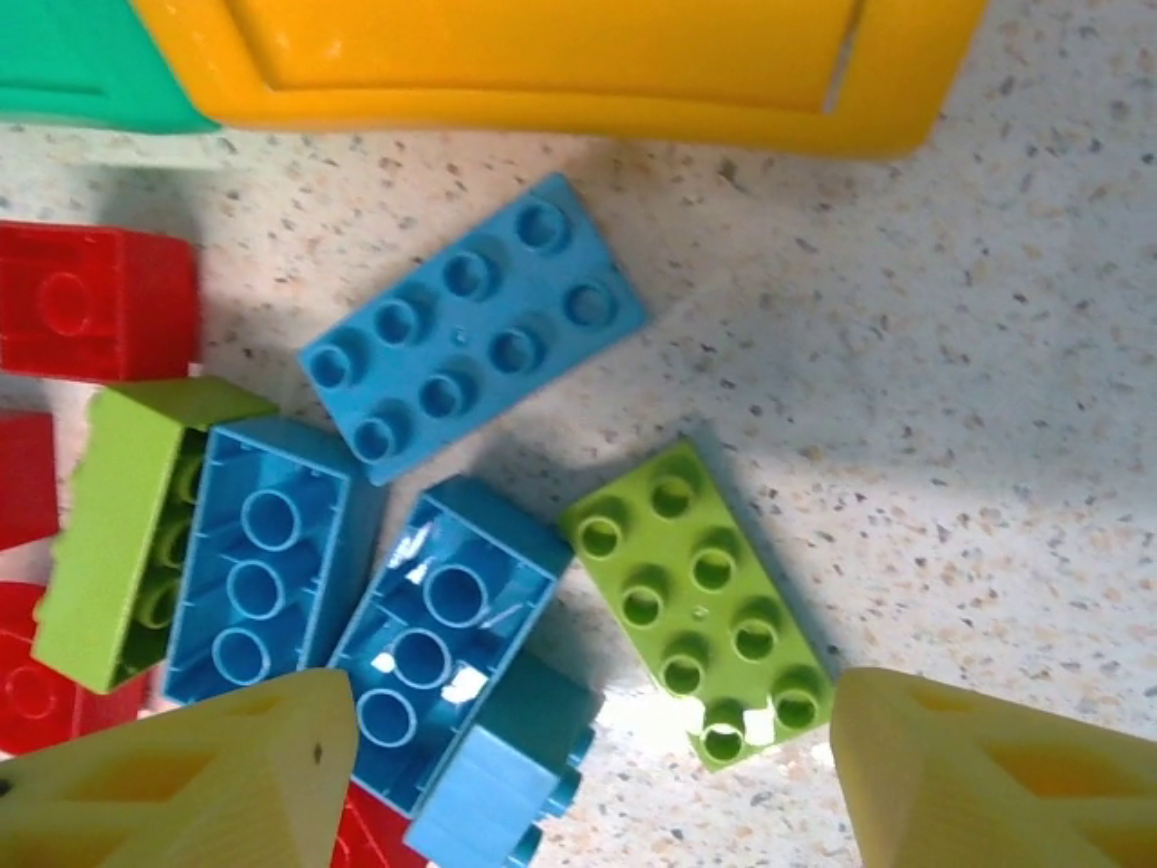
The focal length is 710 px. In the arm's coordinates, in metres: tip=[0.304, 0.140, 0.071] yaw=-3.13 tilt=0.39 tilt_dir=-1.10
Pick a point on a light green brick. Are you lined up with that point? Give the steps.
Light green brick: pixel (696, 606)
Spot straight below the gripper: (634, 589)
Gap right in the picture: about 0.012 m
Gap up in the picture: about -0.004 m
Picture right, in the arm's axes = (cos(yaw), sin(yaw)) = (cos(-3.13), sin(-3.13)) = (-1.000, -0.012)
Picture up, in the arm's axes = (-sin(yaw), cos(yaw)) = (0.012, -1.000)
Move = gap right * picture right + gap up * picture up = 0.012 * (-1.000, -0.012) + (-0.004) * (0.012, -1.000) = (-0.012, 0.004) m
Goal = tip + move = (0.304, 0.140) + (-0.012, 0.004) = (0.292, 0.144) m
Length of the move = sqrt((-0.012)^2 + 0.004^2) = 0.013 m
Lined up (within 0.02 m)? 0.013 < 0.02, so yes
